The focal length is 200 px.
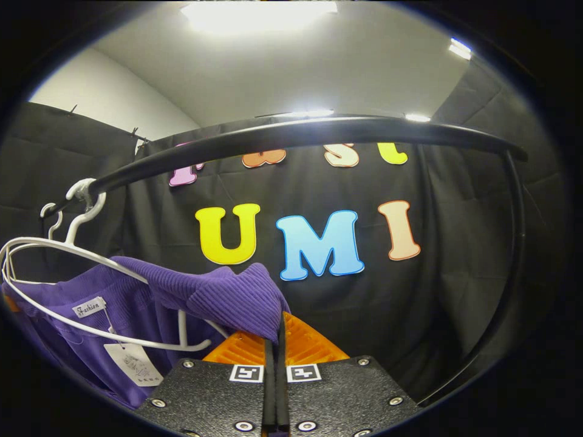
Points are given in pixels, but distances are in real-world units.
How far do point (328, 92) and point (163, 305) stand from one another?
3.065m

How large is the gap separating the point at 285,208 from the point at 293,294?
44.7 centimetres

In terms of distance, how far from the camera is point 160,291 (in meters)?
0.113

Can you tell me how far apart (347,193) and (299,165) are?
0.293 metres

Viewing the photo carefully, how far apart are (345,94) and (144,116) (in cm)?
264.8

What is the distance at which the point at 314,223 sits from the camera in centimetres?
87.5

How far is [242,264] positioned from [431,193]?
1047 millimetres

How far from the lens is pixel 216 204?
0.936m

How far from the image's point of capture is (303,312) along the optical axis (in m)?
0.749

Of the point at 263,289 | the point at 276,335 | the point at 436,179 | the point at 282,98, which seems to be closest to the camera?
the point at 276,335

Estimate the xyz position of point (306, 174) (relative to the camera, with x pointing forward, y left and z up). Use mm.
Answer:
(951, -77, 251)

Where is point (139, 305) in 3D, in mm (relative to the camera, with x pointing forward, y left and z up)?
(124, 143, -94)

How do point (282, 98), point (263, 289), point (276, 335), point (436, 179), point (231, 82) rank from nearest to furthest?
point (276, 335) → point (263, 289) → point (436, 179) → point (231, 82) → point (282, 98)

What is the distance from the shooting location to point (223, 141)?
0.323 feet

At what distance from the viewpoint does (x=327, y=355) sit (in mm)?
75

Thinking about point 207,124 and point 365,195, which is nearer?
point 365,195

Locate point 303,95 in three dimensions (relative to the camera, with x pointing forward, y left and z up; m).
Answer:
(2.291, -0.215, 2.028)

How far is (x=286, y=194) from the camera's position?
928 millimetres

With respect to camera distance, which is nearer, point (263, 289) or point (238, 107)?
point (263, 289)

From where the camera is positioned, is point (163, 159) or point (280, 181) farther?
point (280, 181)

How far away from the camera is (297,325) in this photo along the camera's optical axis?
4.35 inches

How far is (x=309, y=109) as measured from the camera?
2661mm

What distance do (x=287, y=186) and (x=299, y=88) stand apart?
7.262 ft
